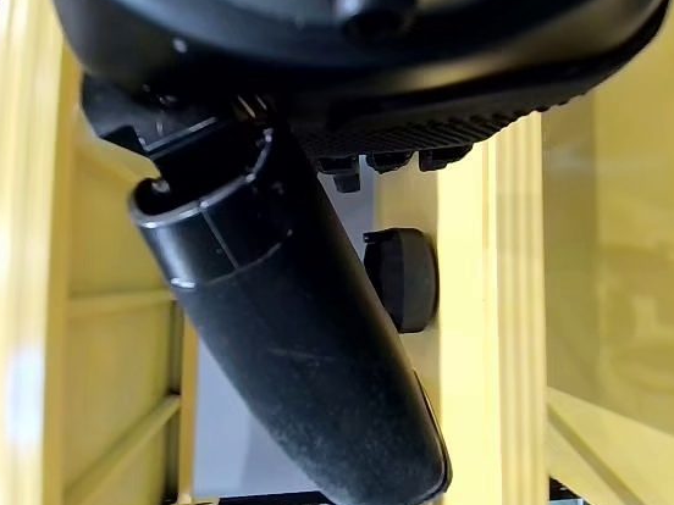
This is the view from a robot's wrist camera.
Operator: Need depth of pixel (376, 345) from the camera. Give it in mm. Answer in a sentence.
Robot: In this image, the depth of pixel (376, 345) is roughly 82 mm.
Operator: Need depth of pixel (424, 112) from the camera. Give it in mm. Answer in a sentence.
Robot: In this image, the depth of pixel (424, 112) is roughly 74 mm.
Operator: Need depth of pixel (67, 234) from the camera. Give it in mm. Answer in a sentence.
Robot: In this image, the depth of pixel (67, 234) is roughly 314 mm.
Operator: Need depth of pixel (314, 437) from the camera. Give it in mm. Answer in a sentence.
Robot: In this image, the depth of pixel (314, 437) is roughly 85 mm.
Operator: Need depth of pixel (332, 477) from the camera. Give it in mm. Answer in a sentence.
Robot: In this image, the depth of pixel (332, 477) is roughly 92 mm.
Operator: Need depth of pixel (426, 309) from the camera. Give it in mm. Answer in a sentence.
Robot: In this image, the depth of pixel (426, 309) is roughly 446 mm.
